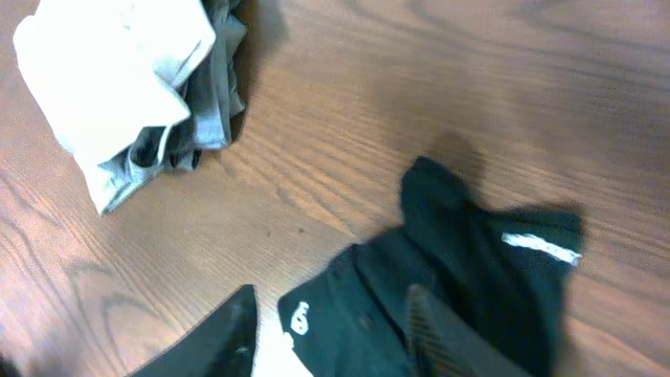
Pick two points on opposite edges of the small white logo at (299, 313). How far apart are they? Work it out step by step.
True size ≈ 2.3 cm
Edge pixels: (299, 303), (299, 334)
Size in the image = 334 - 303 = 31 px
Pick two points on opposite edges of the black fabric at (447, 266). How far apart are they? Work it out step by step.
True size ≈ 17.4 cm
Edge pixels: (329, 266), (571, 266)
Size in the image = 571 - 329 = 242 px
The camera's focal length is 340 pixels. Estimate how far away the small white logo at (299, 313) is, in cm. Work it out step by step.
Depth = focal length · true size / size in the image = 340 · 2.3 / 31 = 25.2 cm
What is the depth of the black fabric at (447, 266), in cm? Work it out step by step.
Depth = focal length · true size / size in the image = 340 · 17.4 / 242 = 24.4 cm
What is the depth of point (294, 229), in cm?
34.1
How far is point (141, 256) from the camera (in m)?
0.420
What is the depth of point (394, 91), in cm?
33.2
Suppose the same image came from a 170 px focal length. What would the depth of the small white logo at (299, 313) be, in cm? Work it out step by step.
Depth = focal length · true size / size in the image = 170 · 2.3 / 31 = 12.6 cm
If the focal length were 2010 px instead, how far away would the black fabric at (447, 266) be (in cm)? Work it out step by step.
Depth = focal length · true size / size in the image = 2010 · 17.4 / 242 = 144.5 cm
